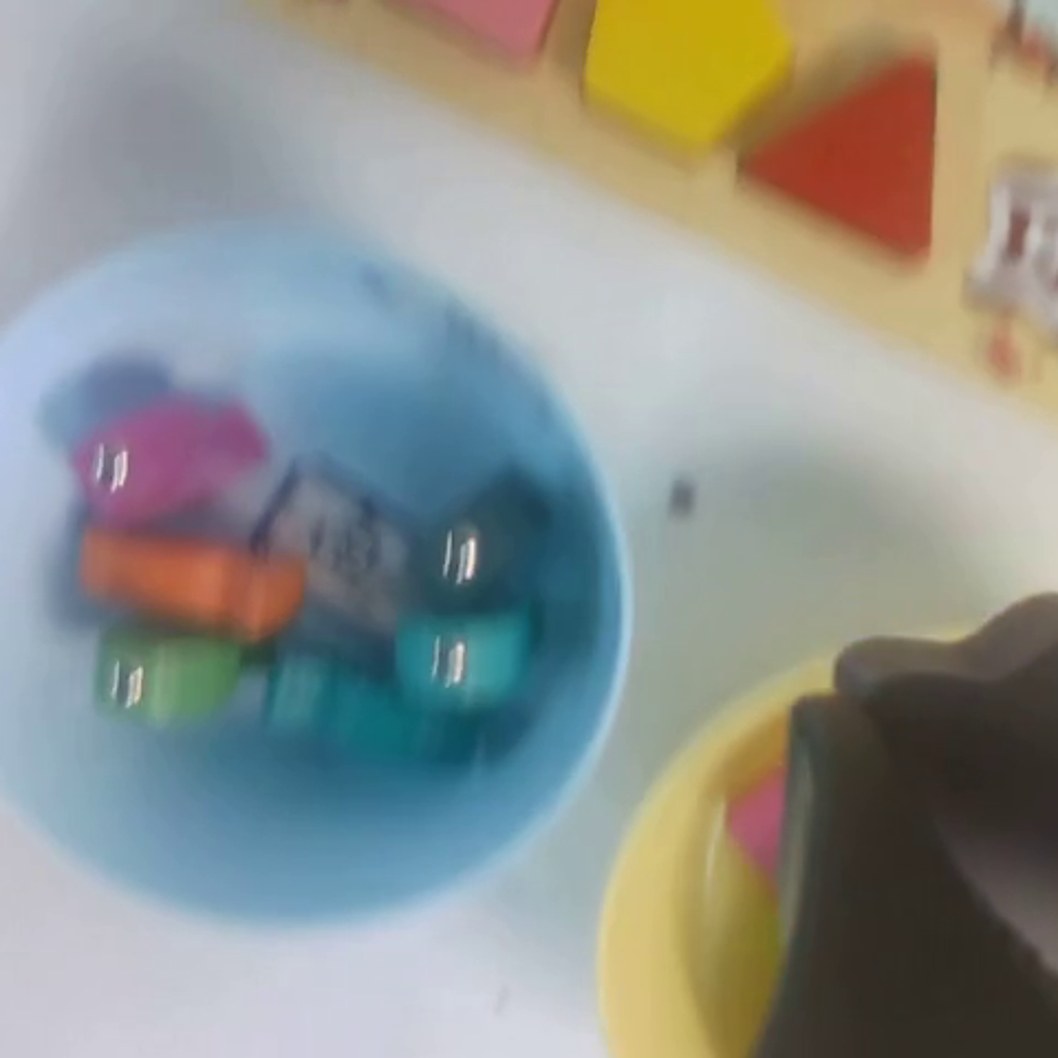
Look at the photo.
Would you mind estimating how wide the blue bowl near 12,728 is? Answer in metres. Answer in JSON. -> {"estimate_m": 0.114}
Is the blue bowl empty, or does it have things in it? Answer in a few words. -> It has things in it
Need depth of the yellow bowl near 657,924 from the camera. Answer in metres. Answer in JSON. -> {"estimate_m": 0.241}
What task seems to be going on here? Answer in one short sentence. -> Small colourful pieces seem to be being sorted into or taken out of bowls.
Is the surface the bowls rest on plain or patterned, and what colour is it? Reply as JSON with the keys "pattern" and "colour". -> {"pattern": "plain", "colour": "white"}
